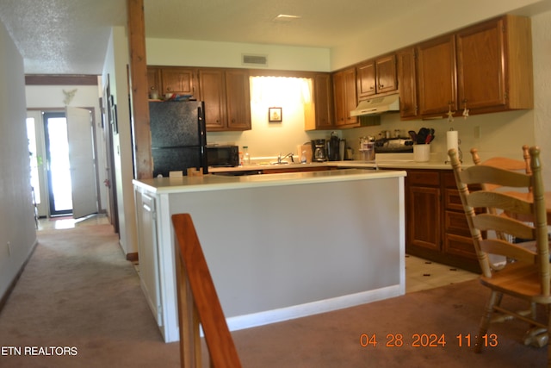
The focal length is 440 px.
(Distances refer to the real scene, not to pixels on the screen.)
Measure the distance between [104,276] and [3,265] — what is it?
33.2 inches

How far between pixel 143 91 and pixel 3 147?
137 centimetres

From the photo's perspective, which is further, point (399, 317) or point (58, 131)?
point (58, 131)

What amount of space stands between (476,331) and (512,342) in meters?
0.20

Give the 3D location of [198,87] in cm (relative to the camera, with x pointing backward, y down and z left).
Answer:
(-535, -118, 94)

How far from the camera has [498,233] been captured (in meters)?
2.51

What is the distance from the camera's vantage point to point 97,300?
3336 millimetres

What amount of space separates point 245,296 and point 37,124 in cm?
703

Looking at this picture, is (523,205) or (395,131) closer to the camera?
(523,205)

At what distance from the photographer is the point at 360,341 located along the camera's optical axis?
2414 mm

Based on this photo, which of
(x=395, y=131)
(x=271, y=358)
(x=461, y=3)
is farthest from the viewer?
(x=395, y=131)

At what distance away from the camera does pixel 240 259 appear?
104 inches

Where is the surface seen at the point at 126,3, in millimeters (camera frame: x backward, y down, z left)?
(-3572, -1466, 1210)

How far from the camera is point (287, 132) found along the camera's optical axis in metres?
6.14

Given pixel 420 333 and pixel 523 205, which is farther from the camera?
pixel 420 333

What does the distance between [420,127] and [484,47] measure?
49.3 inches

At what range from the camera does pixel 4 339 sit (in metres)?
2.66

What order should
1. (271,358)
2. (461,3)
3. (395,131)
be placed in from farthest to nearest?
(395,131)
(461,3)
(271,358)

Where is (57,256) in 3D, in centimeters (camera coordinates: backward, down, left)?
(-493, 81, 246)

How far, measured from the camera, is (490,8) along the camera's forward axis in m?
3.71

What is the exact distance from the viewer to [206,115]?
5.38 metres

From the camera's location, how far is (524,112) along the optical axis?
151 inches

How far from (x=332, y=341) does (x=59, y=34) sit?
13.3 feet
